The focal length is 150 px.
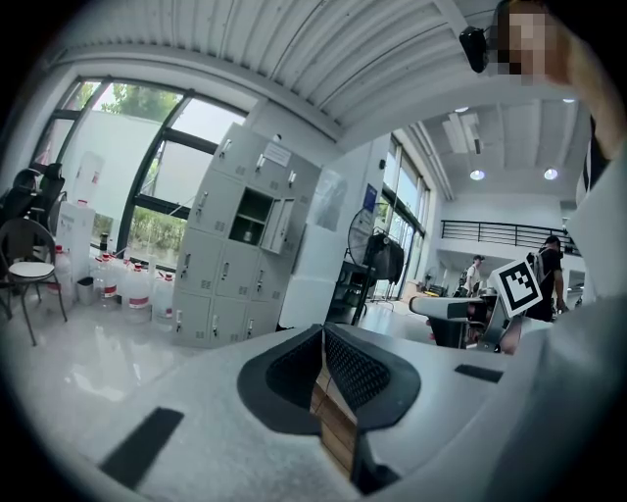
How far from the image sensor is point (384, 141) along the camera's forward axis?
8.269 feet

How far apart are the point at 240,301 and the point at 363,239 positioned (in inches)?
79.25

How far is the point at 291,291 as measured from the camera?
1.282 metres

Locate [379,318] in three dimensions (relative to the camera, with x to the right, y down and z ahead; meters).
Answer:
(1.096, 1.168, 2.347)

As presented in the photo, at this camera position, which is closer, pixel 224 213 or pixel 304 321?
pixel 224 213

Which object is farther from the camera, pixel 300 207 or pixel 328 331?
pixel 300 207

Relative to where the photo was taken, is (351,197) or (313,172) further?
(351,197)

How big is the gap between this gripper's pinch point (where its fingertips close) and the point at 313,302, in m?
1.369

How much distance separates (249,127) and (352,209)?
5.716ft

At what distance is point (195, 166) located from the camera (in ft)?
4.011

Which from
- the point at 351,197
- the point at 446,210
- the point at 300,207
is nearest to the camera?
the point at 300,207

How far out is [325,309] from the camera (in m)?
1.493

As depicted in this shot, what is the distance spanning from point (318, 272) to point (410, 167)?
4889 millimetres

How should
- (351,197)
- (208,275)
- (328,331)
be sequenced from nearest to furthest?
(328,331) < (208,275) < (351,197)

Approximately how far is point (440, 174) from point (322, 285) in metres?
5.985

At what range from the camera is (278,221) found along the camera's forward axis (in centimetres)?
107.5

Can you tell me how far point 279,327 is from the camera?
131.0 cm

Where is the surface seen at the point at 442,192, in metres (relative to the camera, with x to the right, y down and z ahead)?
(5.271, -2.472, 4.884)

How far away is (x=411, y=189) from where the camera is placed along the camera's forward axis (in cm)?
400.2

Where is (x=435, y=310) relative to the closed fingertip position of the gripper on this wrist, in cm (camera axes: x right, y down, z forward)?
(13.6, 1.8, 3.5)

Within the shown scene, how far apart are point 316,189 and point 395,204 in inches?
107.54

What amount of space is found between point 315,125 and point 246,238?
5.826ft

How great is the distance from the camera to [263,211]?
1186 mm

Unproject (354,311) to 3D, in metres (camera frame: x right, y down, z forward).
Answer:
(0.563, 0.906, 2.110)

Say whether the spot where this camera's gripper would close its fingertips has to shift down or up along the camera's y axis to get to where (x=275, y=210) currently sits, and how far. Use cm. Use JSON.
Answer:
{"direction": "up", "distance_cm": 37.9}

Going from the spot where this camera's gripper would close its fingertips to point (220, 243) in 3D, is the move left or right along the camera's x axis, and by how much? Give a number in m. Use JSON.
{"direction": "left", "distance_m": 0.713}

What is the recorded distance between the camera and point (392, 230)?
3.447 m
